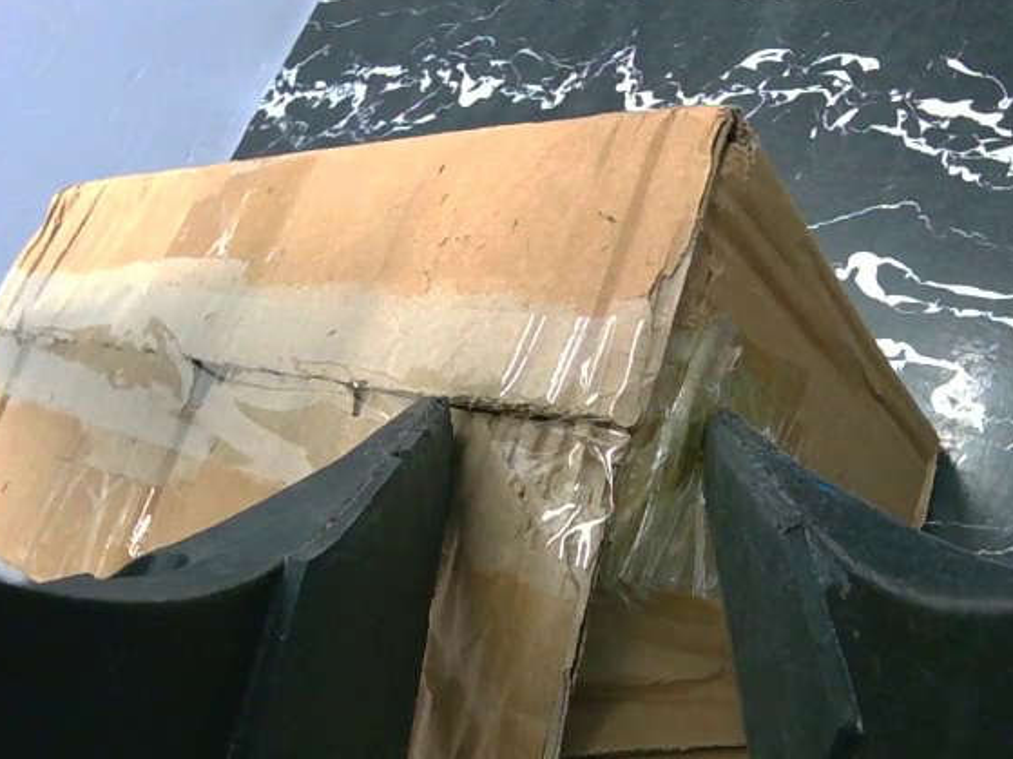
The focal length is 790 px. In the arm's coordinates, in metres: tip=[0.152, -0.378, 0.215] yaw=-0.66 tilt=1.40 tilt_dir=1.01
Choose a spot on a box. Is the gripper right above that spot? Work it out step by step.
Box: pixel (560, 274)
Going straight down, the gripper lands at: (574, 424)
Gap right in the image ≈ 0.008 m
Gap up in the image ≈ 0.023 m
Image right, in the arm's axes = (cos(yaw), sin(yaw)) = (cos(-0.66), sin(-0.66)) = (0.790, -0.613)
Image up, in the arm's axes = (-sin(yaw), cos(yaw)) = (0.613, 0.790)
Move = gap right * image right + gap up * image up = 0.008 * (0.790, -0.613) + 0.023 * (0.613, 0.790) = (0.020, 0.013) m
New position = tip + move = (0.152, -0.378) + (0.020, 0.013) = (0.172, -0.365) m
Length of the move = sqrt(0.020^2 + 0.013^2) = 0.024 m
Lined up (within 0.02 m)? 0.024 >= 0.02, so no
